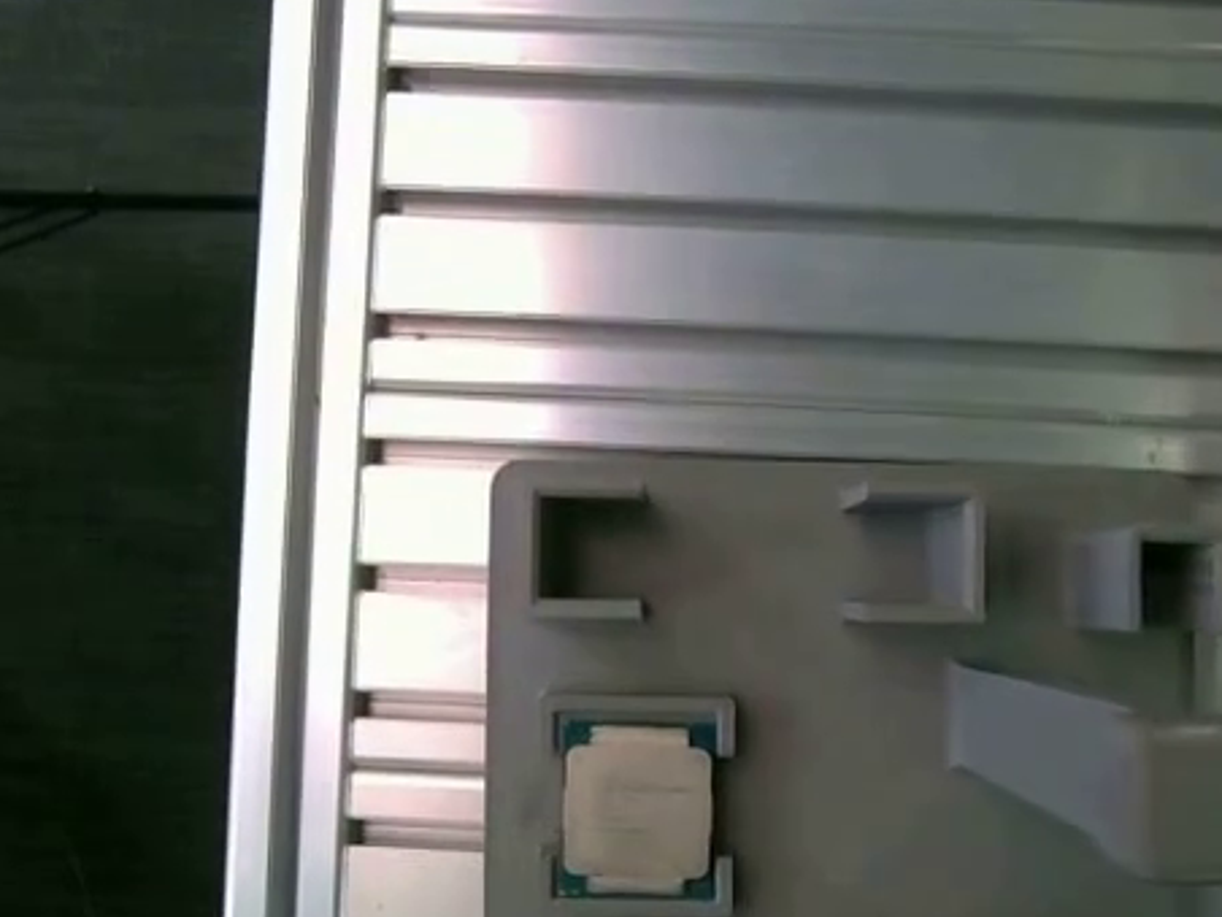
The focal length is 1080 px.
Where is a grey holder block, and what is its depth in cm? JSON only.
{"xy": [1177, 799], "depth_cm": 19.0}
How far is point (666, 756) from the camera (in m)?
0.315
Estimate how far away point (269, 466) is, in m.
0.339
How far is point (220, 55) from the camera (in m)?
1.218
